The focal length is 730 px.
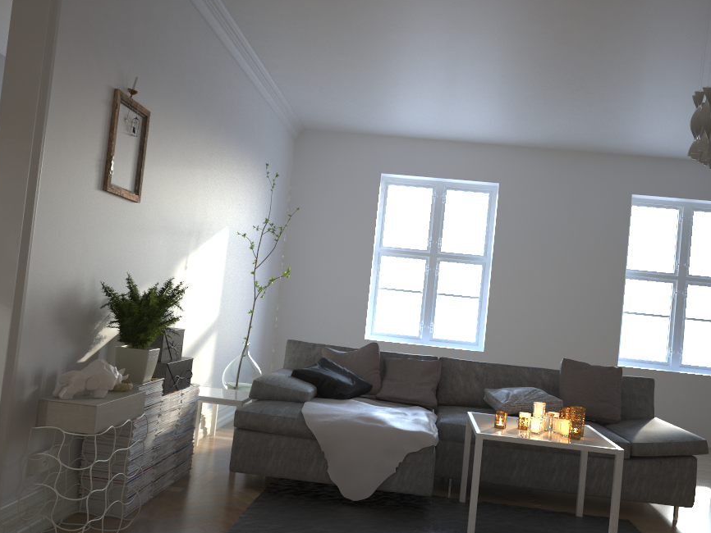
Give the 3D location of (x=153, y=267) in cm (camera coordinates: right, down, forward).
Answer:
(-111, 1, 400)

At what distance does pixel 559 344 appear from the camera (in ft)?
23.7

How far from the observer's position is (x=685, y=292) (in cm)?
735

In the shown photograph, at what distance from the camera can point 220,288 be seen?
5.34 m

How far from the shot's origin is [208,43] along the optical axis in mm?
4558

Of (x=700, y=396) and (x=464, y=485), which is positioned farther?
(x=700, y=396)

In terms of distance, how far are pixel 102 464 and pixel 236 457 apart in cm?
80

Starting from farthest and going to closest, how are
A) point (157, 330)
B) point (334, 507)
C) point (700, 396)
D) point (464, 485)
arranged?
point (700, 396), point (464, 485), point (334, 507), point (157, 330)

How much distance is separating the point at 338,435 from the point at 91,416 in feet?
4.71

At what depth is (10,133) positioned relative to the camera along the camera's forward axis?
270cm

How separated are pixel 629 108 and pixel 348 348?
115 inches

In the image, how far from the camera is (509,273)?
731 cm

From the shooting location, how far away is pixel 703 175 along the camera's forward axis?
7192 millimetres

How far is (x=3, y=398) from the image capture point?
2665mm

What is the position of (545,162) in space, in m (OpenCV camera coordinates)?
(1.92, -1.05, 7.34)

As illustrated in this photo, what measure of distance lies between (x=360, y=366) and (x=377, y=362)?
13 cm

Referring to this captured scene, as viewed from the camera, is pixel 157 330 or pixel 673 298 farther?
pixel 673 298

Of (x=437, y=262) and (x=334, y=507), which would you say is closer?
(x=334, y=507)

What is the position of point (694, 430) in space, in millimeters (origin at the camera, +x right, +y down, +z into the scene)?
(3291, 1592, 7063)

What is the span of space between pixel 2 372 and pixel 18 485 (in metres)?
0.49

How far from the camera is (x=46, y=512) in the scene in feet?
9.83

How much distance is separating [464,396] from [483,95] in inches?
94.4

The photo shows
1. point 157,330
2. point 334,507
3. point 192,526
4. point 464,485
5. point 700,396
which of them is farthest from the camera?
point 700,396
